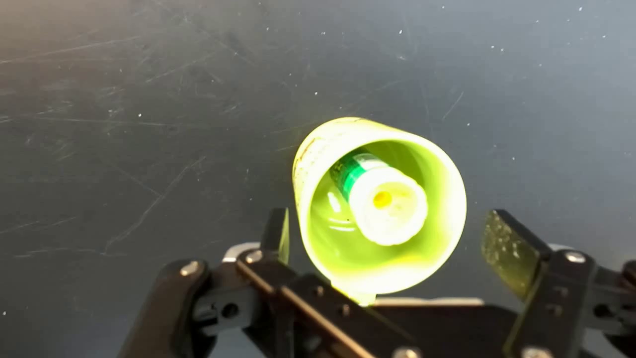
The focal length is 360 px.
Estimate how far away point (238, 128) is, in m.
0.258
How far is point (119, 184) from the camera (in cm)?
25.8
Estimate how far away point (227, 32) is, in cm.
24.1
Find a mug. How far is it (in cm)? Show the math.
Position in the image: (441, 228)
Edges: (300, 233), (456, 168)
Size in pixels = sqrt((456 - 300)**2 + (233 - 168)**2) = 169 px
Real size ~ 8.2 cm
Distance from the camera = focal length * real size / size in pixels = 360 * 8.2 / 169 = 17.5 cm
